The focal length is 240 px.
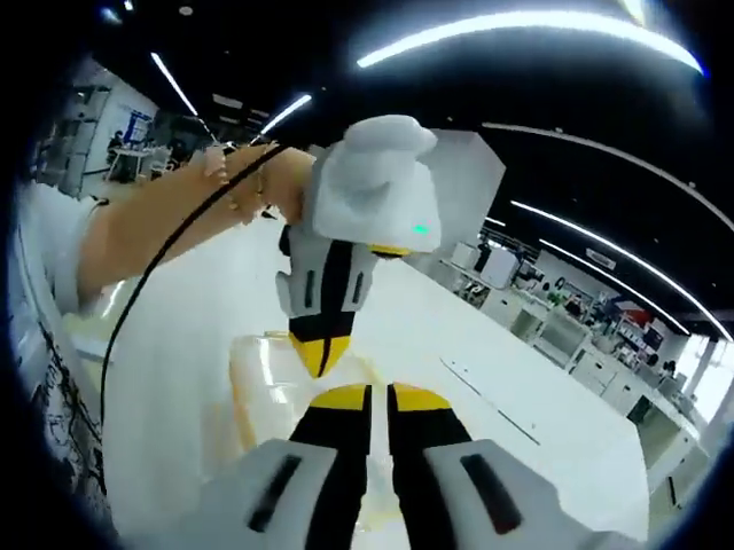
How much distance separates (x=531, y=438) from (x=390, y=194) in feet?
1.550

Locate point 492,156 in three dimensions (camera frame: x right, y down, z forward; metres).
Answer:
(1.694, -1.868, 3.058)

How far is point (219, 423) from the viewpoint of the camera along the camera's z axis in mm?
169

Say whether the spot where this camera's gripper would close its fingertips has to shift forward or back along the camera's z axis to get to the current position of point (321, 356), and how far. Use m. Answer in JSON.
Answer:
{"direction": "forward", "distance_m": 0.058}

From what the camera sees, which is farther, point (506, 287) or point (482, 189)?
point (482, 189)

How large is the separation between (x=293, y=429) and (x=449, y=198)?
10.450ft

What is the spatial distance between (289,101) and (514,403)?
17.866ft

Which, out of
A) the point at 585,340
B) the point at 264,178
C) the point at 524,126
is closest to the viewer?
the point at 264,178

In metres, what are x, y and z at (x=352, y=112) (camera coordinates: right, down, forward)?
(-0.513, -3.012, 3.608)

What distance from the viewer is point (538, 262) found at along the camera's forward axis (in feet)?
15.898

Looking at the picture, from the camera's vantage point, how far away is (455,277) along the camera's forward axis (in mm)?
3386

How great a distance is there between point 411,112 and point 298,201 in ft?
12.447

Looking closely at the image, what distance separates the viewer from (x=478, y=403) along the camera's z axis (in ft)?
1.234

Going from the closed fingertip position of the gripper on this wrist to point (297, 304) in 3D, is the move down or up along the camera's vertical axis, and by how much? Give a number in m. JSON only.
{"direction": "up", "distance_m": 0.038}

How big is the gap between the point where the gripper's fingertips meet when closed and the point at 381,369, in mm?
273

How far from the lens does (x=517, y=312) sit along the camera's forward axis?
208.4 cm

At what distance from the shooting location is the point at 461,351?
1.876 ft

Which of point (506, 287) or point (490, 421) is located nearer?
point (490, 421)

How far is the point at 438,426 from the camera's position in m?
0.069

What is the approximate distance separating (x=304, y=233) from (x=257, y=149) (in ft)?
0.300

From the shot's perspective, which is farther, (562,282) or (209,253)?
(562,282)

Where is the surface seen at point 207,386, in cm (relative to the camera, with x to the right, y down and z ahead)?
(-19.5, 12.1, 20.0)

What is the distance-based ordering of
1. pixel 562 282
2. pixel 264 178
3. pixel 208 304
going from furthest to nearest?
pixel 562 282 → pixel 208 304 → pixel 264 178

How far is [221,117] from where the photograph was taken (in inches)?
154.70

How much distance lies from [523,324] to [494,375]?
198.9cm

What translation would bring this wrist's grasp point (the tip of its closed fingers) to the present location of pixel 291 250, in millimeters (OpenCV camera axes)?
(-70, -74, 24)

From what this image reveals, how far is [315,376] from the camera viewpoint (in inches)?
7.51
